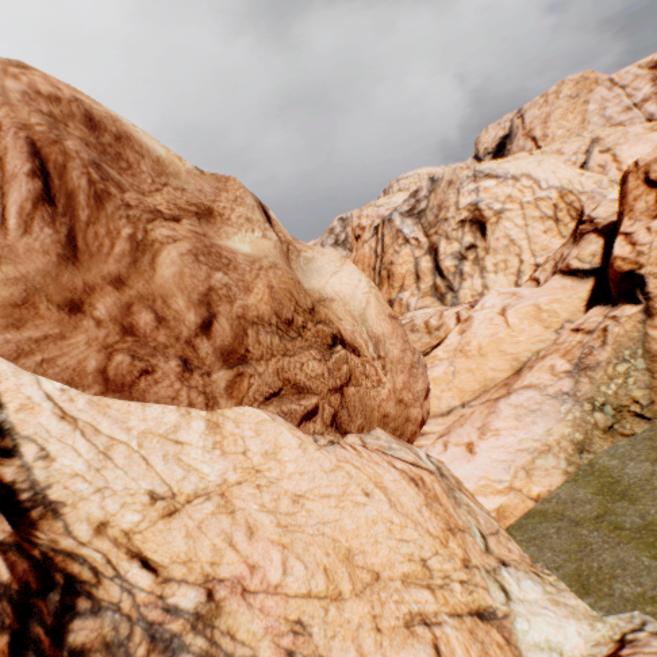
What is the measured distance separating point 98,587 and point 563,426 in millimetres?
12650

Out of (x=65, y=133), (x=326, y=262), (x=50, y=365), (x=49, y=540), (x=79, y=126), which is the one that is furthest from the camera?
(x=326, y=262)

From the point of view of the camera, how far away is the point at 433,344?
2050 cm

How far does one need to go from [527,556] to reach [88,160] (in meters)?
12.6

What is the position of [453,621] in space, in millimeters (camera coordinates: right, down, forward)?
(1939, 4525, 6451)

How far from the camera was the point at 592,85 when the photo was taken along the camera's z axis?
74.3m

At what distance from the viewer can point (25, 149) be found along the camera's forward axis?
25.3 ft

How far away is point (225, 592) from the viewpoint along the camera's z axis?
5416 mm

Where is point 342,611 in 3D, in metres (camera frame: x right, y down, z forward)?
(0.21, 3.97, 5.88)

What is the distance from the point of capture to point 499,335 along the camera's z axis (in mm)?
17673

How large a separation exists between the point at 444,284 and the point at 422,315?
8057mm

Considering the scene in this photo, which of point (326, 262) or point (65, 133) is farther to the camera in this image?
point (326, 262)

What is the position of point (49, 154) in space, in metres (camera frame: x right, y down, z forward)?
(-4.95, -3.07, 7.93)

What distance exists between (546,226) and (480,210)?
4497mm

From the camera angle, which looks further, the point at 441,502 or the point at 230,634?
the point at 441,502

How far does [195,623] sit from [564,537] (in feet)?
28.5

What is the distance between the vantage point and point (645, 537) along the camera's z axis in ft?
28.6

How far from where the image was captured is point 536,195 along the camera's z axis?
29154 millimetres

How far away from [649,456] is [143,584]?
12.8 meters

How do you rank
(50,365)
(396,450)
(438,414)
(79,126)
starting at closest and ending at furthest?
(50,365) < (79,126) < (396,450) < (438,414)

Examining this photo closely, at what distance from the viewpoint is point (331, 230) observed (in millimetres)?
51408

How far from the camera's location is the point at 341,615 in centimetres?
582

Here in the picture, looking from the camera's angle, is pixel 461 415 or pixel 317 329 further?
pixel 461 415
